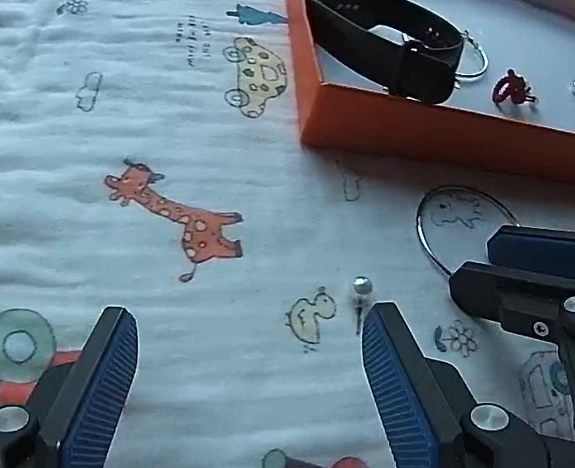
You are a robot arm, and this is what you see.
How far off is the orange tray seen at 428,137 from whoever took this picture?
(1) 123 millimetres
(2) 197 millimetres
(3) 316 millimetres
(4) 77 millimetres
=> 2
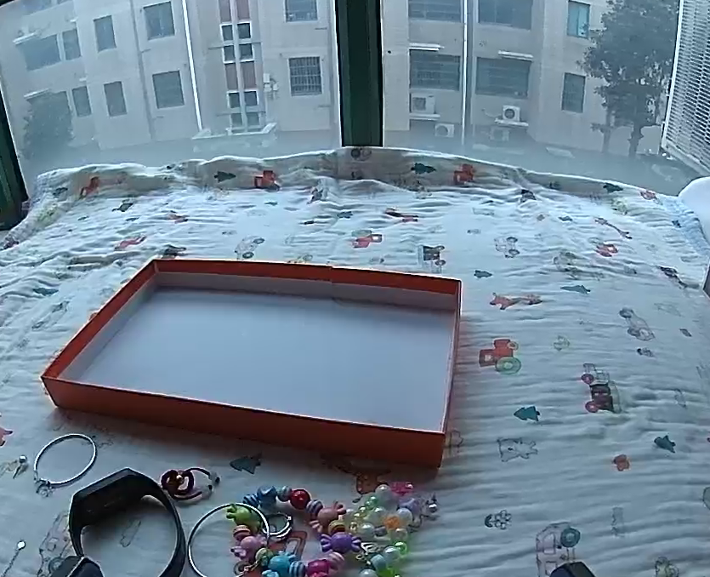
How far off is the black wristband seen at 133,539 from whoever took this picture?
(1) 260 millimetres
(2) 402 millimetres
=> 1
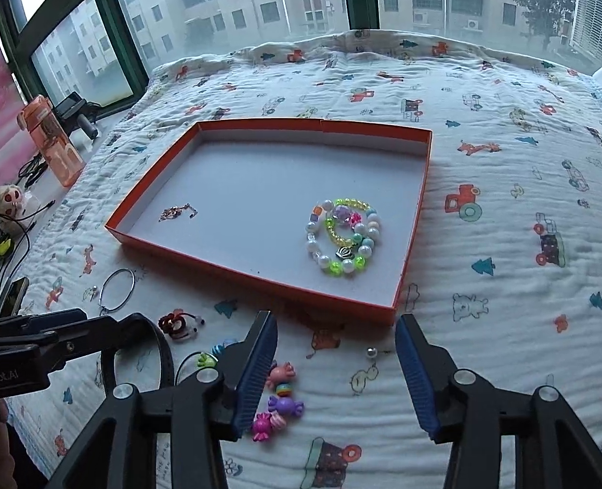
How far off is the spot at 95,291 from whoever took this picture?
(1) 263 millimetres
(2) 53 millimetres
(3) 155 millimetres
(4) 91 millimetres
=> 1
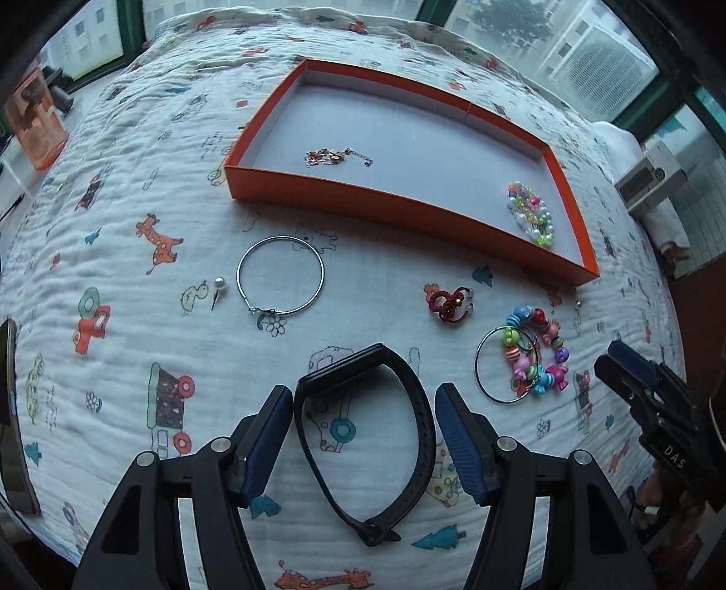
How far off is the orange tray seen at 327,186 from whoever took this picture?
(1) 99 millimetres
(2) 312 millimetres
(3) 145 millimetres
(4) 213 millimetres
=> 3
